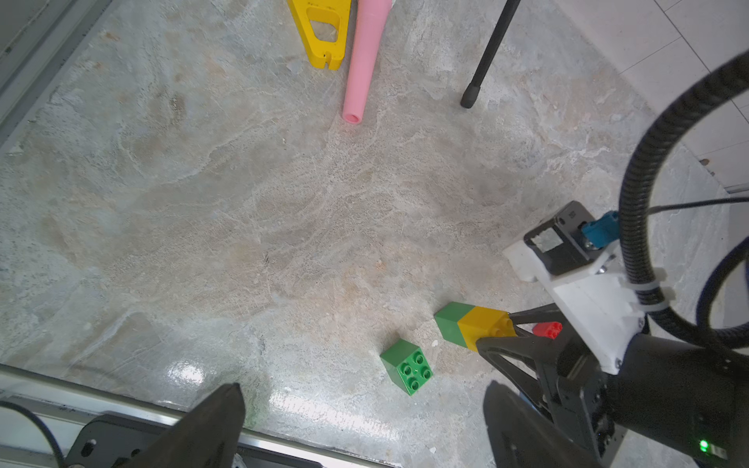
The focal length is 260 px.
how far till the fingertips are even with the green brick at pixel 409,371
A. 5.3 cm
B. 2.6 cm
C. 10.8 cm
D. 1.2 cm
C
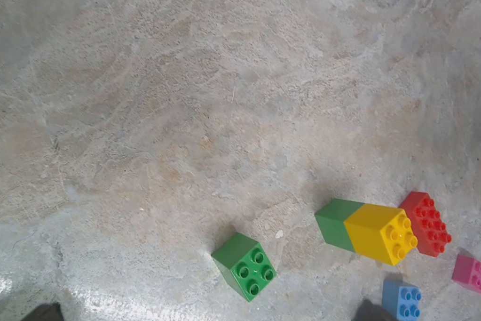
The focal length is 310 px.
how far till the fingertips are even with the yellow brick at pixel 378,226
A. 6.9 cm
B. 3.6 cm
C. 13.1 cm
C
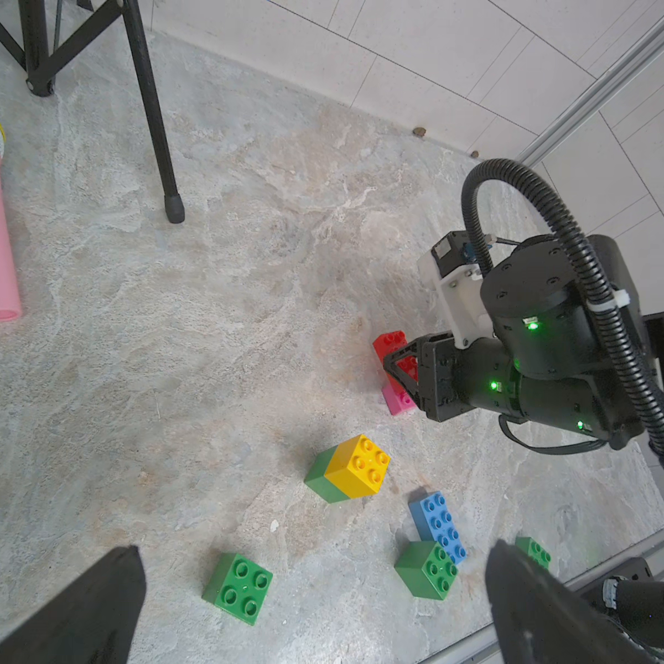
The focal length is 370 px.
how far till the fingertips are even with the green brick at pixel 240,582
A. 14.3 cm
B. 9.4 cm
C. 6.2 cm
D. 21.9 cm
B
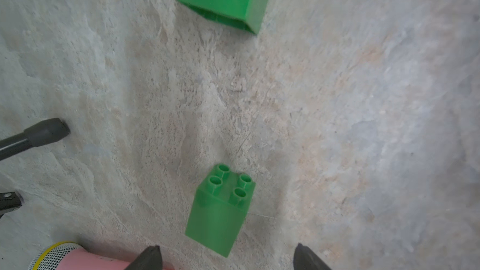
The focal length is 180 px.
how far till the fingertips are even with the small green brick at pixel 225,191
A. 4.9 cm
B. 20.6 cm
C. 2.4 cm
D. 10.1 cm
C
